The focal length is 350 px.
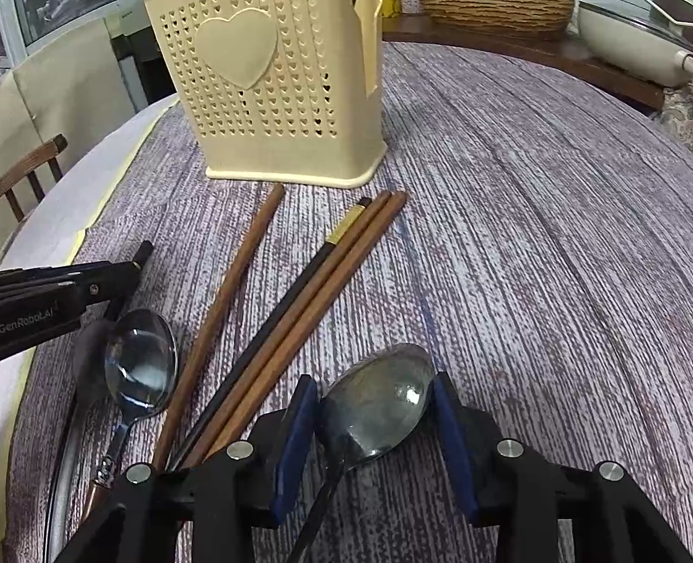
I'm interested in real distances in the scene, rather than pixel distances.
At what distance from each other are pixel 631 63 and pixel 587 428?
69.8 centimetres

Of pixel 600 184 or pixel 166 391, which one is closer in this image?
pixel 166 391

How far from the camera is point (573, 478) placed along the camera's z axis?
0.060 meters

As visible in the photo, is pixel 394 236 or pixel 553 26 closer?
pixel 394 236

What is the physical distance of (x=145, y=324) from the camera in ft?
0.441

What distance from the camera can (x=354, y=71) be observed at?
0.526 ft

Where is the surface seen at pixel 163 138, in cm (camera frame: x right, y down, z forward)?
(-20.6, -15.9, 33.0)

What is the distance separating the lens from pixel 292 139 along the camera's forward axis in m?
0.201

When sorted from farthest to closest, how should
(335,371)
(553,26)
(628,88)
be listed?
(553,26), (628,88), (335,371)

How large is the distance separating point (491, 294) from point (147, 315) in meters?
0.154

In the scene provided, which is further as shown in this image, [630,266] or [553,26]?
[553,26]

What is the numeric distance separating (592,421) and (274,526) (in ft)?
0.387

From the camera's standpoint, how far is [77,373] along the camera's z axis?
129 millimetres

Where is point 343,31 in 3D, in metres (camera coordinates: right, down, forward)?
(-0.004, -0.121, 0.139)

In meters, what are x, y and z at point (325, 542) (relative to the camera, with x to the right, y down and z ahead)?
(-0.009, 0.085, 0.092)

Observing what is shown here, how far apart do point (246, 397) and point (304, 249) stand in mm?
83

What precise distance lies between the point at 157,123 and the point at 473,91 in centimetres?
37.4

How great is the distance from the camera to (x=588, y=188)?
0.636ft

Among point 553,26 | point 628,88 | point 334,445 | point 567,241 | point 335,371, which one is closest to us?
point 334,445

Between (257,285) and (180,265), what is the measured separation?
5.7 cm

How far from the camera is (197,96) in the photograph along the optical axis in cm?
19.5

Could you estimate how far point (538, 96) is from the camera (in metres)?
0.305

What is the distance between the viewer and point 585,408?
0.107m
